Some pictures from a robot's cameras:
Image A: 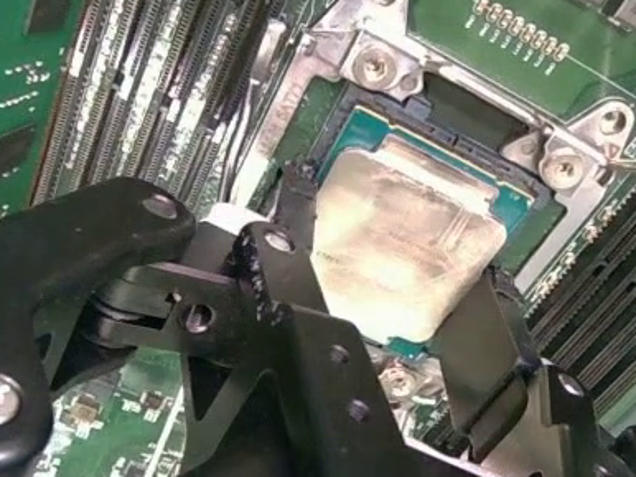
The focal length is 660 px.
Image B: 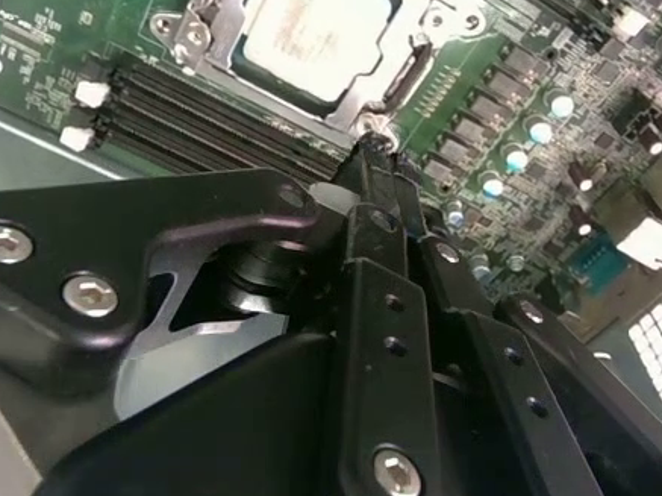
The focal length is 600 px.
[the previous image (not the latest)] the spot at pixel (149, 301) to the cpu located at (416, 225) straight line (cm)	6.3
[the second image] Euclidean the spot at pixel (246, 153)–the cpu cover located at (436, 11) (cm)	9.1
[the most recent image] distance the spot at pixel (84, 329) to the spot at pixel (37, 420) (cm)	1.1
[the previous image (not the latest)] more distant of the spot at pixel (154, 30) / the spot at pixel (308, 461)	spot at pixel (154, 30)
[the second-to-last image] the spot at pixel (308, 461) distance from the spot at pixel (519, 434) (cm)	5.3
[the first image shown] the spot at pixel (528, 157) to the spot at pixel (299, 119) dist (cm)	5.0
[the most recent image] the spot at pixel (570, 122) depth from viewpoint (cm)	22.7
